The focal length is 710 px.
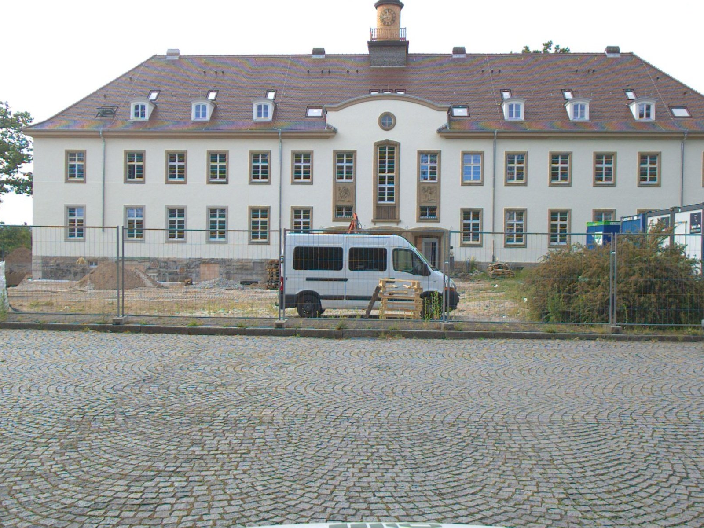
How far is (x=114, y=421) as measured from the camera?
262 inches

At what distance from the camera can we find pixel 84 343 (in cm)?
1225

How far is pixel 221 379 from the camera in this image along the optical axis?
28.8ft

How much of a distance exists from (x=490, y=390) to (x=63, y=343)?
7570 mm

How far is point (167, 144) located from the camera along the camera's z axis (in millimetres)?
49833

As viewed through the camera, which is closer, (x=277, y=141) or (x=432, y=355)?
(x=432, y=355)

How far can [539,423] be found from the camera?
6.66 metres

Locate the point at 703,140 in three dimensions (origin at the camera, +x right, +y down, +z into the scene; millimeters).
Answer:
(23671, -7944, 47947)

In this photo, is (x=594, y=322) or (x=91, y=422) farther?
(x=594, y=322)

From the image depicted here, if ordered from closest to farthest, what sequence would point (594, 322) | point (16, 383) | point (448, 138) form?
point (16, 383)
point (594, 322)
point (448, 138)

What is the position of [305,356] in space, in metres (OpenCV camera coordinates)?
(-0.71, 1.34, 10.85)

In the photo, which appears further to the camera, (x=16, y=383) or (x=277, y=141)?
(x=277, y=141)

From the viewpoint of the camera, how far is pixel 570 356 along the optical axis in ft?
36.2

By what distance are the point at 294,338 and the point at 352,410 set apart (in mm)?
6942

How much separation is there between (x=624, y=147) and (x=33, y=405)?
47.3 m

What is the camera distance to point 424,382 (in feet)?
28.8

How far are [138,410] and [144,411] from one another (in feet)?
0.40

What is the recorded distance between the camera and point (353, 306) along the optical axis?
2072 cm

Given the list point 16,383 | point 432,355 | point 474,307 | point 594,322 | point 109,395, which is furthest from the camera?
point 474,307

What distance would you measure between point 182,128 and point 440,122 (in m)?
18.0

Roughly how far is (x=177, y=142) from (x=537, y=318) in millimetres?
38666

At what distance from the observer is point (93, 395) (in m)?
7.60

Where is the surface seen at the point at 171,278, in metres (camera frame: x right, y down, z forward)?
(-12.70, 0.95, 49.92)
